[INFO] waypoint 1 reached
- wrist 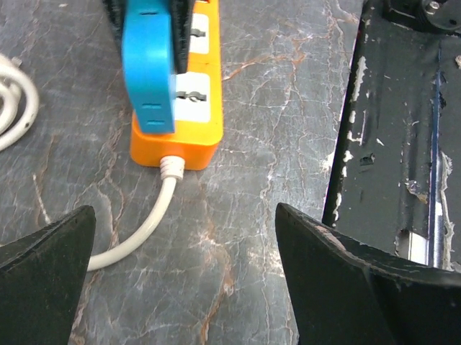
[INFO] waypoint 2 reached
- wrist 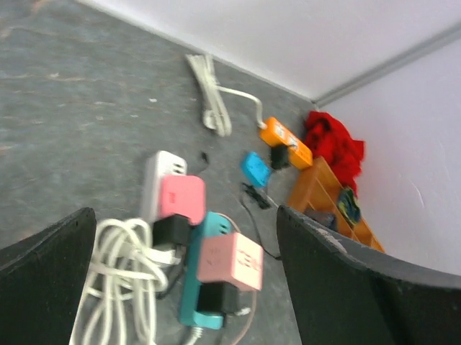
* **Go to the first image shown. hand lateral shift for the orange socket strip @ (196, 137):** right by 0.6 cm
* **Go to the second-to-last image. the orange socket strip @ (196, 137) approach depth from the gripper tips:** 3.7 cm
